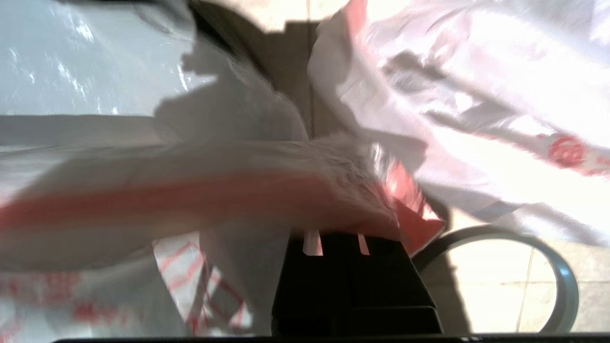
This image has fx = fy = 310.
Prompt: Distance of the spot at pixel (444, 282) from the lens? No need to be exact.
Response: about 45 cm

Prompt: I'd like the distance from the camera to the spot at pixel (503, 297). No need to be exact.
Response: about 46 cm

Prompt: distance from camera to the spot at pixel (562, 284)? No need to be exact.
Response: about 45 cm

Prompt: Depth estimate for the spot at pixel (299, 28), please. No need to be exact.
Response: about 34 cm

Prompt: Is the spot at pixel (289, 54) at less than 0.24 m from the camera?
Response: nope

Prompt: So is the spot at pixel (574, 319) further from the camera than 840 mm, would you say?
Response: nope

